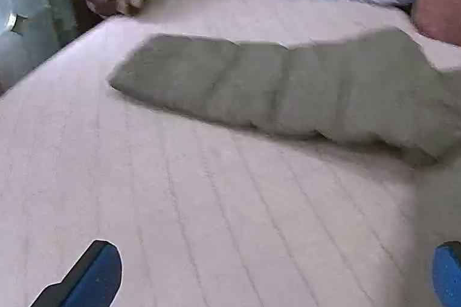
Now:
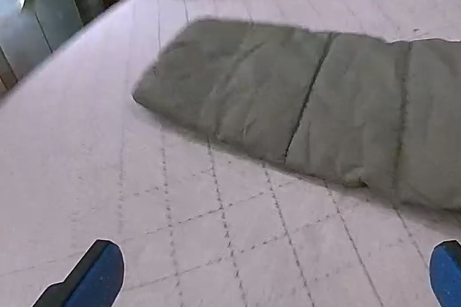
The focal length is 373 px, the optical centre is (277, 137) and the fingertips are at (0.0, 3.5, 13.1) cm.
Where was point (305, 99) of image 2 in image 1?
[221, 80]
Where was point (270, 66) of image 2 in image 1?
[201, 62]
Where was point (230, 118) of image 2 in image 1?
[171, 93]
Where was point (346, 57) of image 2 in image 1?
[252, 55]
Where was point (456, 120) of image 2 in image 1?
[317, 87]
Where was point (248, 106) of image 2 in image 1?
[184, 85]
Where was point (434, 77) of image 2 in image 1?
[308, 64]
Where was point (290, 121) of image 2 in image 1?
[210, 93]
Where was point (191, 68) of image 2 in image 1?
[148, 64]
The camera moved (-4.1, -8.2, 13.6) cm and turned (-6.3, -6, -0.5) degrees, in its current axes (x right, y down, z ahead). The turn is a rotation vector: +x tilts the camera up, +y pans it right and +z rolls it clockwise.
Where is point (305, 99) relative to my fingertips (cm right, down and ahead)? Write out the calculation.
Same point in image 1: (221, 80)
Lens distortion: small
Corrected for the turn = (221, 80) rotated by (6.3, 6, 0.5) degrees = (260, 38)
Shift in y = 38 - 99 = -61 px
Pixels from centre = 38 - 137 = -99 px
Depth = (focal length × move down - pixels from centre × move ahead) / shift = (373 × (-8.2) - (-99) × 13.6) / (-61) = (-3058.6 - (-1346.4)) / (-61) = -1712.2 / (-61) = 28.1 cm
Right of the camera = (x - centre x) × depth / focal length = (305 - 277) × 28.1 / 373 = 2.1 cm
Down from the camera = (y - centre y) × depth / focal length = (99 - 137) × 28.1 / 373 = -2.9 cm
Offset = (right, down, depth) - fingertips = (2.1, -2.9, 28.1) - (0.0, 3.5, 13.1) = (2.1, -6.4, 15.0) cm
Would closing now pinch that exact spot? no
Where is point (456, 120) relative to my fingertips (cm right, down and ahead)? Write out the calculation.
Same point in image 1: (317, 87)
Lens distortion: too large to triangulate
Estimated depth ≈ 22.9 cm
Right of the camera ≈ 12.0 cm
Down from the camera ≈ -1.1 cm
Offset = (right, down, depth) - fingertips = (12.0, -1.1, 22.9) - (0.0, 3.5, 13.1) = (12.0, -4.6, 9.8) cm
Would closing now pinch that exact spot? no
